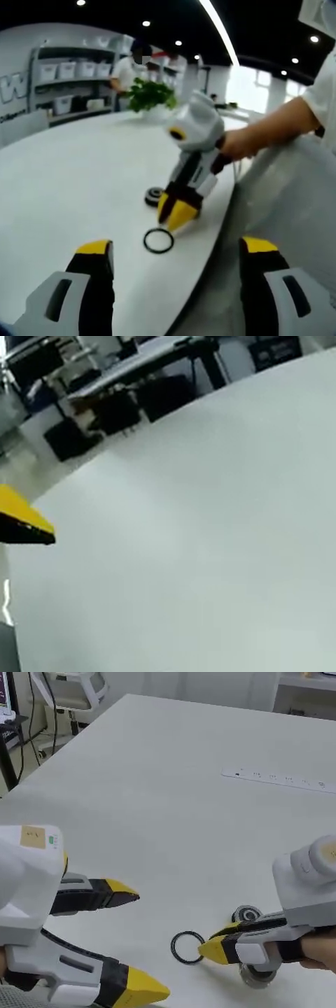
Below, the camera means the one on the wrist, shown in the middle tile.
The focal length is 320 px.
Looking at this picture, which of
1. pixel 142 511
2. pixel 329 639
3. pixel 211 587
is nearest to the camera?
pixel 329 639

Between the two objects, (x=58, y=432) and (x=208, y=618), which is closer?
(x=208, y=618)

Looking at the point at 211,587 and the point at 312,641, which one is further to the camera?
the point at 211,587

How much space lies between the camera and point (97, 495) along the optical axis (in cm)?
36.6

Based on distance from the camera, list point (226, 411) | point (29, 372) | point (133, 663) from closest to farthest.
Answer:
1. point (133, 663)
2. point (226, 411)
3. point (29, 372)

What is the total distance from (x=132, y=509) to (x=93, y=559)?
0.210 ft

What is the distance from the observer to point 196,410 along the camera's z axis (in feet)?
1.651

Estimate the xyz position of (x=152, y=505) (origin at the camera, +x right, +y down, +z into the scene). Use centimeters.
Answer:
(-1.4, 0.1, 29.0)

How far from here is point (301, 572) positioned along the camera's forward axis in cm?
16.2

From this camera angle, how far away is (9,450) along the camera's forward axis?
4312 mm

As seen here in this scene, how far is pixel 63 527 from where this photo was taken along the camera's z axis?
33.6cm

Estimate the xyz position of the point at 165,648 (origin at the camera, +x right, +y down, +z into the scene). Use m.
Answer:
(-0.002, 0.077, 0.156)

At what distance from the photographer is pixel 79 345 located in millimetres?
4286

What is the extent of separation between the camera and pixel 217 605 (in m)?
0.167

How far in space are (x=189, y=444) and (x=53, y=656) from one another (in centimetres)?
28.2

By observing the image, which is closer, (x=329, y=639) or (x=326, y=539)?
(x=329, y=639)

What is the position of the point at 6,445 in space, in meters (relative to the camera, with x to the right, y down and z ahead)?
(-2.409, -0.994, 4.330)

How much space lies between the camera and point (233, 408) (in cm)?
44.1

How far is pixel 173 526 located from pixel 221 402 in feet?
1.032

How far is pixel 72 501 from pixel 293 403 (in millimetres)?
310

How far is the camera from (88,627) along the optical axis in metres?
0.192

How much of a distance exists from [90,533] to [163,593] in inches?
5.07

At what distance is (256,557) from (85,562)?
0.476 feet
